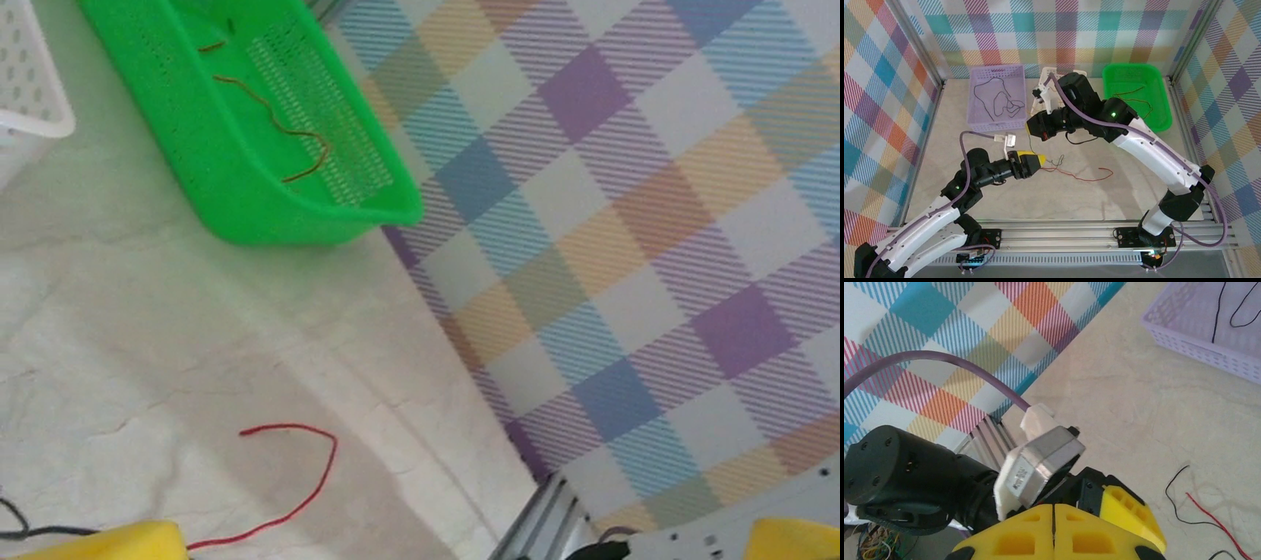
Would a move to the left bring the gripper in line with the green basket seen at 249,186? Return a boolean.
True
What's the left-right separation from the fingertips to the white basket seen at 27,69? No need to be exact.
10 inches to the left.
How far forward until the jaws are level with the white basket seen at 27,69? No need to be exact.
12 inches.
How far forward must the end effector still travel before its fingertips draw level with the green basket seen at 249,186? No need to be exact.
14 inches.
